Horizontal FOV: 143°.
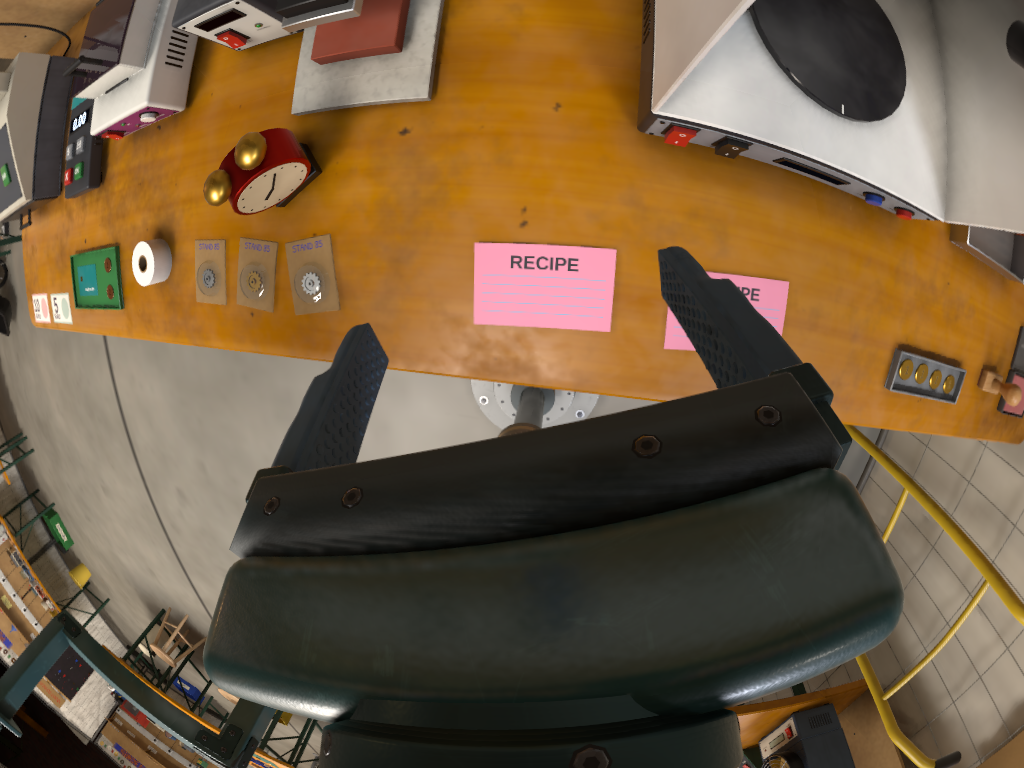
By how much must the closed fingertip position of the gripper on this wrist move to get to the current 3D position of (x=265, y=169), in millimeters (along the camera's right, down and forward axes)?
(-205, -149, 116)

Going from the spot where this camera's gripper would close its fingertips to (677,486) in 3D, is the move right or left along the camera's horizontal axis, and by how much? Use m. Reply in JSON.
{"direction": "right", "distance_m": 0.022}

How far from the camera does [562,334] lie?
37.9cm

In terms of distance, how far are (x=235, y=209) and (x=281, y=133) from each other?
0.261ft

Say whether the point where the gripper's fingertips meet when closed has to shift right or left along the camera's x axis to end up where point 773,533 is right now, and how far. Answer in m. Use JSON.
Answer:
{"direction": "right", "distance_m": 0.032}

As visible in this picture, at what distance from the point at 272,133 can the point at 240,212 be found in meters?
0.081

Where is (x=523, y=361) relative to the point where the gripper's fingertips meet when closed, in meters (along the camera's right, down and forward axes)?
(0.010, 0.007, 0.243)

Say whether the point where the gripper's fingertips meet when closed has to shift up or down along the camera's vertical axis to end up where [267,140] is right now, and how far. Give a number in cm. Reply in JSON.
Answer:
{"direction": "up", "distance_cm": 17.8}

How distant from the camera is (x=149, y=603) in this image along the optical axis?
2522 millimetres

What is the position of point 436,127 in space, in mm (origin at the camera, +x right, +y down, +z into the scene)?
(-69, -234, 320)

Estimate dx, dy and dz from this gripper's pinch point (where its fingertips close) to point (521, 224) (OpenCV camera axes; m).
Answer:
(0.008, -0.113, 0.196)

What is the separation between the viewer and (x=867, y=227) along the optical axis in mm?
293

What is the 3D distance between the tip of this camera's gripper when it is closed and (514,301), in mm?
225

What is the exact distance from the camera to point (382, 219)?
357mm

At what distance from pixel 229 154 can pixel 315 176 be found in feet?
0.323

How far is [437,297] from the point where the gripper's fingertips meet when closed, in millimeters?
246

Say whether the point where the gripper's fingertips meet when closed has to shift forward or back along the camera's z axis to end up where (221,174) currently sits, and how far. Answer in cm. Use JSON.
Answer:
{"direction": "forward", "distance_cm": 10.5}

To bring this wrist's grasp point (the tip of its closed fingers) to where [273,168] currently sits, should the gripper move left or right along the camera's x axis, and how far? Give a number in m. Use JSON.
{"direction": "left", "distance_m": 0.201}

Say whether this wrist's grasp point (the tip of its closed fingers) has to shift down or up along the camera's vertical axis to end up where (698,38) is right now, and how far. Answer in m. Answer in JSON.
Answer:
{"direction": "up", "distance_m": 0.133}

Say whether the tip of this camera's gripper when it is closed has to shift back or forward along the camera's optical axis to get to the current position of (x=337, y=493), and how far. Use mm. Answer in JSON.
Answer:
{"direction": "back", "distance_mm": 81}
